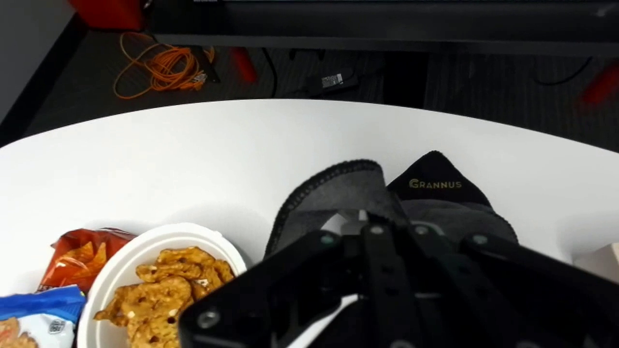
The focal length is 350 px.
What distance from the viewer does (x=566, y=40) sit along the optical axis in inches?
12.36

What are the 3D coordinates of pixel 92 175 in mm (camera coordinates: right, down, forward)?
(-283, 0, 459)

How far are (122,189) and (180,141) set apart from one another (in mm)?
91

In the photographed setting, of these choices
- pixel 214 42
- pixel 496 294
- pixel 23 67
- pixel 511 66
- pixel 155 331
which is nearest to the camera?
pixel 496 294

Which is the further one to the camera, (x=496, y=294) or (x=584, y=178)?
(x=584, y=178)

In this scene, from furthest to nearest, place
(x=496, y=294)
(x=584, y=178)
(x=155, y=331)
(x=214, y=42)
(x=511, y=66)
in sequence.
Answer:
1. (x=511, y=66)
2. (x=214, y=42)
3. (x=584, y=178)
4. (x=155, y=331)
5. (x=496, y=294)

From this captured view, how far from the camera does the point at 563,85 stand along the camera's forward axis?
1.288 m

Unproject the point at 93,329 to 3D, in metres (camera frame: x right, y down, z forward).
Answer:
(-0.192, 0.135, 0.311)

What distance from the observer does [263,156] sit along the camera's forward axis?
1.403 feet

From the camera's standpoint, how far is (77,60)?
1805 mm

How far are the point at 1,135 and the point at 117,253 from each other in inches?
68.51

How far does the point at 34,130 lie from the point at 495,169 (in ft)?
6.434

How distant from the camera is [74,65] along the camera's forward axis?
5.890 ft

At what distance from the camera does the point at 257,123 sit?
45.1cm

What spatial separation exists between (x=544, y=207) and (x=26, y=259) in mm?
574

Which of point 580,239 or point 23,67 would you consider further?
point 23,67

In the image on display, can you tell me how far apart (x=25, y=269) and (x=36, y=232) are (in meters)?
0.045

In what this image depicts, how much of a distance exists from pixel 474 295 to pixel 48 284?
1.392 ft

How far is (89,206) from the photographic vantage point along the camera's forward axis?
439mm

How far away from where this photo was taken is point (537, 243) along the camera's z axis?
1.090 feet

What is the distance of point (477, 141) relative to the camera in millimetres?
390

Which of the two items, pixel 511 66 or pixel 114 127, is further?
pixel 511 66

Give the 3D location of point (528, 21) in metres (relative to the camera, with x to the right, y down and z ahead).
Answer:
(0.201, -0.142, 0.329)
